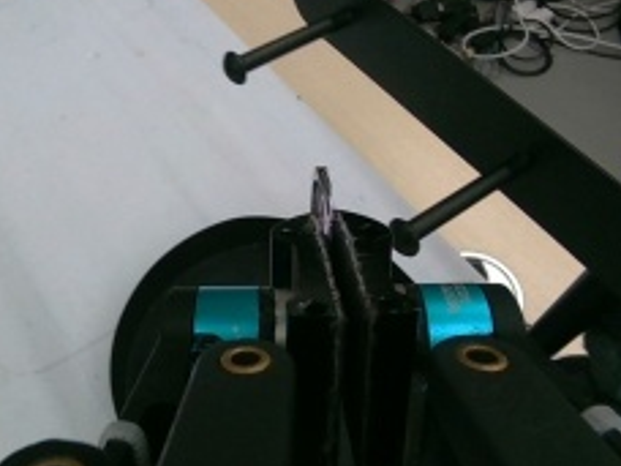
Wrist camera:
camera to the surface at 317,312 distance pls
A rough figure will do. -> 8 centimetres.
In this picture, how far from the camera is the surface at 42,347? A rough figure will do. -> 30 centimetres.
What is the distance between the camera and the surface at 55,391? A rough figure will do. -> 29 centimetres.
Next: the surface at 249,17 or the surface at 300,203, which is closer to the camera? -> The surface at 300,203.
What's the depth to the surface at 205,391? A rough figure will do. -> 6 centimetres.
